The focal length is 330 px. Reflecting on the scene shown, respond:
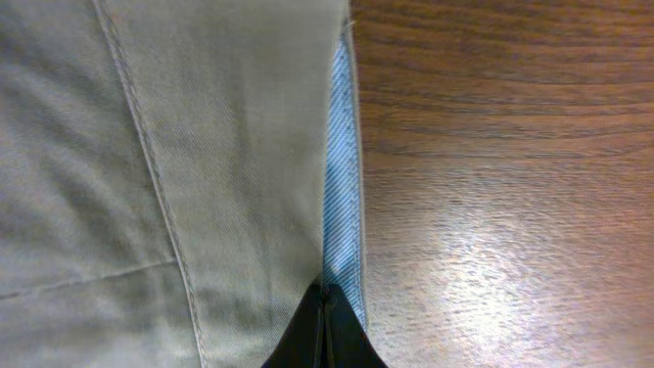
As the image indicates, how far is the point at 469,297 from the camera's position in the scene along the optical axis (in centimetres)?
12.6

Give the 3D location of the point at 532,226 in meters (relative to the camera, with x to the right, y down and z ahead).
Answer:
(0.077, 0.016, 0.124)

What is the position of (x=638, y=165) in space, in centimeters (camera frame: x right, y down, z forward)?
(12.1, -0.8, 12.8)

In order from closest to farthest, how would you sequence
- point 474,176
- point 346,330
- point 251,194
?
point 346,330 → point 251,194 → point 474,176

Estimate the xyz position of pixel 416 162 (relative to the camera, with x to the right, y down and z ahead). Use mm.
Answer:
(29, -7, 108)

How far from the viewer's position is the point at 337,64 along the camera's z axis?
8.8 centimetres

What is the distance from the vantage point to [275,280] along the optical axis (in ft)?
0.323

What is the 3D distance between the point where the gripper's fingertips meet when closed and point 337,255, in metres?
0.014

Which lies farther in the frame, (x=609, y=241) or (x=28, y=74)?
(x=609, y=241)

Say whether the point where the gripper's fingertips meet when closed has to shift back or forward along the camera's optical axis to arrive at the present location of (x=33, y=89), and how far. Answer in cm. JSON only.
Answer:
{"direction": "back", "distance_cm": 2.0}

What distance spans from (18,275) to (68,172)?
0.106ft

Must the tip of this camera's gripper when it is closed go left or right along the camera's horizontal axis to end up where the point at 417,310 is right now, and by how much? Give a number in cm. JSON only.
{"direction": "right", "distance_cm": 3.4}

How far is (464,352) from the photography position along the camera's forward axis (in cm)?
13.4

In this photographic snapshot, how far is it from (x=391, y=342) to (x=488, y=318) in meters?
0.041

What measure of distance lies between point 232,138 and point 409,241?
0.068 metres

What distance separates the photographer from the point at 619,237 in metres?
0.136

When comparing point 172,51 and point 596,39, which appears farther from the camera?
point 596,39

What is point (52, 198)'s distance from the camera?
0.082m

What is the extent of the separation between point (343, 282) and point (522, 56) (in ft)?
0.302

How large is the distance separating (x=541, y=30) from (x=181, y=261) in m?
0.130

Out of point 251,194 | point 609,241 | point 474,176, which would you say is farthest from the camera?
point 609,241

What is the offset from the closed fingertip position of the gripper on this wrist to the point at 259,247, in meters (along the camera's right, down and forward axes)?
(-0.019, -0.016, -0.001)

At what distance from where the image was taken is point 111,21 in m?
0.074

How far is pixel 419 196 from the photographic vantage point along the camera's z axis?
11.2 centimetres

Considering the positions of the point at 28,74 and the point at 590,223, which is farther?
the point at 590,223

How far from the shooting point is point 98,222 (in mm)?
86

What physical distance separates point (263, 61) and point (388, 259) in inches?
2.96
